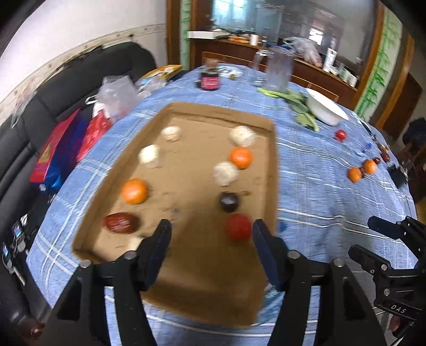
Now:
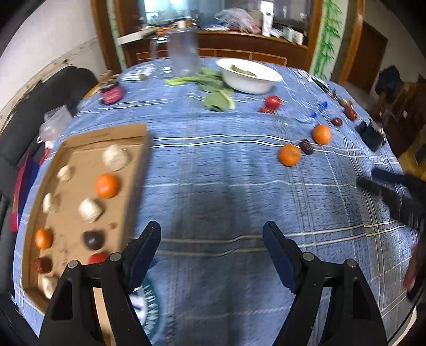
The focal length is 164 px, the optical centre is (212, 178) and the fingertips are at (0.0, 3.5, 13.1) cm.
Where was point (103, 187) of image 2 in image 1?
[242, 158]
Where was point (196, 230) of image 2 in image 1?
[311, 208]
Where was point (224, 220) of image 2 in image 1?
[326, 205]
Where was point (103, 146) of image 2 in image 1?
[221, 124]
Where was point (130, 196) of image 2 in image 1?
[267, 172]
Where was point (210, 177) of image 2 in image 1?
[315, 174]
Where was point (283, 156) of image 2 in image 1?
[351, 174]
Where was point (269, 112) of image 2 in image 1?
[339, 141]
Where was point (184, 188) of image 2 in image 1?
[300, 177]
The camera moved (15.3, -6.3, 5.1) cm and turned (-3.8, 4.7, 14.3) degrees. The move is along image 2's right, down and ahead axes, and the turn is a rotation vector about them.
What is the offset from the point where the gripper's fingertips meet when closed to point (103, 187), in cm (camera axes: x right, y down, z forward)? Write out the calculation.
Same point in image 1: (242, 158)
Lens distortion: too large to triangulate
Depth ≈ 17.4 cm
Right of the camera ≈ -13.7 cm
Down from the camera ≈ 1.1 cm
From the fingertips = (right, down, depth) − fingertips = (-13.7, 1.1, 17.4) − (0.0, 3.5, 13.1) = (-13.7, -2.4, 4.3) cm
If I closed now, would that point be between the fingertips? no
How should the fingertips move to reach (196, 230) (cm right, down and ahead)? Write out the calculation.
Same point in image 1: (311, 208)
Lens distortion: too large to triangulate
Depth ≈ 17.3 cm
Right of the camera = (x − centre x) × depth / focal length = (196 − 212) × 17.3 / 164 = -1.7 cm
Down from the camera = (y − centre y) × depth / focal length = (230 − 178) × 17.3 / 164 = 5.5 cm
From the fingertips = (right, down, depth) − fingertips = (-1.7, 5.5, 17.3) − (0.0, 3.5, 13.1) = (-1.7, 2.0, 4.2) cm
If I closed now, would that point be between the fingertips? no
